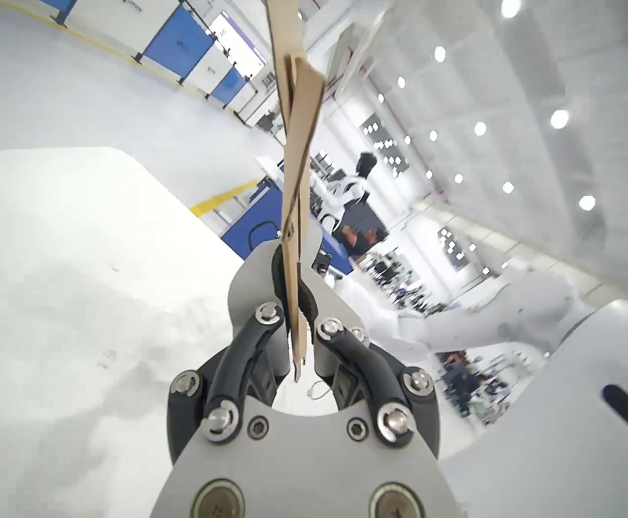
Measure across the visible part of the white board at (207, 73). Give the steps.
Actual size: about 83.3 cm
Edge pixels: (197, 86), (223, 54)
Size in the image = sqrt((223 - 197)^2 + (86 - 54)^2) = 41 px
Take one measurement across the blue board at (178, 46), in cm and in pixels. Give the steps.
Actual size: about 86.1 cm
Edge pixels: (163, 66), (197, 23)
Size in the image = sqrt((197 - 163)^2 + (66 - 23)^2) = 55 px
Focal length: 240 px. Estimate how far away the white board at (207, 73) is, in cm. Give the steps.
Distance from the camera = focal length * actual size / size in the image = 240 * 83.3 / 41 = 487.6 cm
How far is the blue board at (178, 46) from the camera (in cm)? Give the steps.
Distance from the camera = focal length * actual size / size in the image = 240 * 86.1 / 55 = 375.7 cm
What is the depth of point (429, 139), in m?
8.340
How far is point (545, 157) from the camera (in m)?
5.742
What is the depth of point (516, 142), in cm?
611.4
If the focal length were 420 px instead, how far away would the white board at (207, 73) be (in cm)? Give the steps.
Distance from the camera = focal length * actual size / size in the image = 420 * 83.3 / 41 = 853.3 cm
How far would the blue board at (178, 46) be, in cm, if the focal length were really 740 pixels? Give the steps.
Distance from the camera = focal length * actual size / size in the image = 740 * 86.1 / 55 = 1158.4 cm
